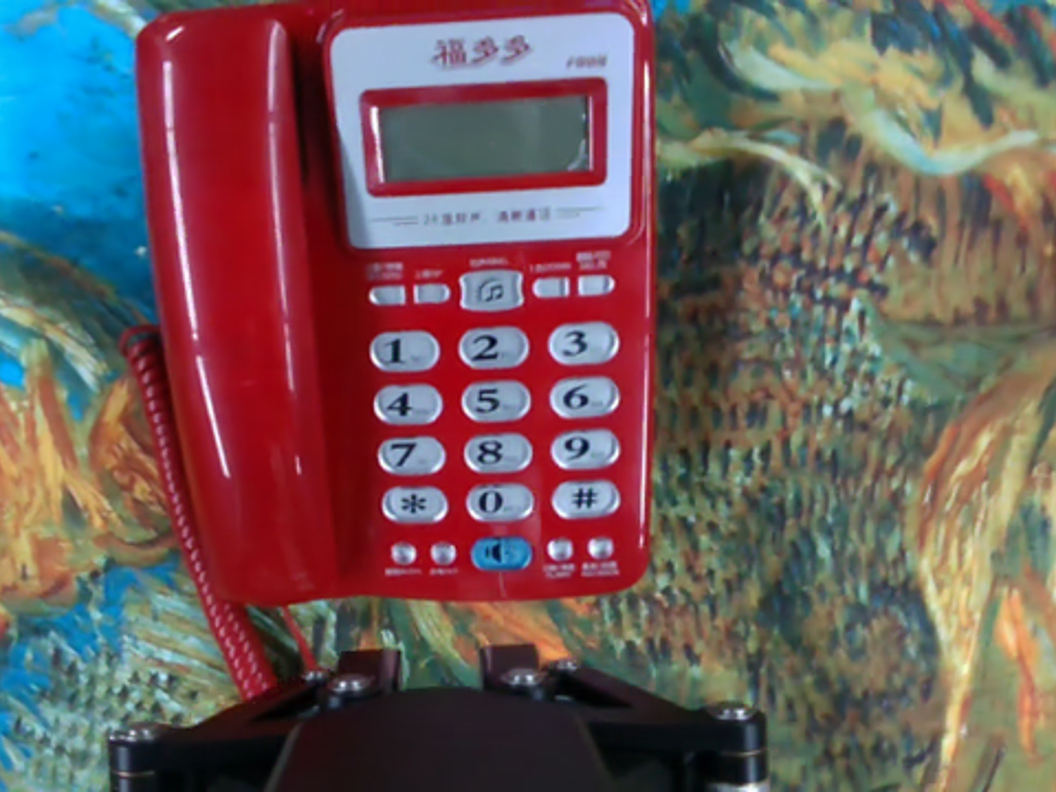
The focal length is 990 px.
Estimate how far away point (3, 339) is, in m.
0.384
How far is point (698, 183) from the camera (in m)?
0.367
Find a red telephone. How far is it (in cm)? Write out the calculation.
Location: (399, 144)
Edge pixels: (159, 305), (652, 296)
Size in the image = √((652 − 159)² + (305 − 296)²) = 493 px
Physical size ≈ 16.1 cm
Depth = focal length × physical size / size in the image = 990 × 16.1 / 493 = 32.3 cm
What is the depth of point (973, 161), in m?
0.362
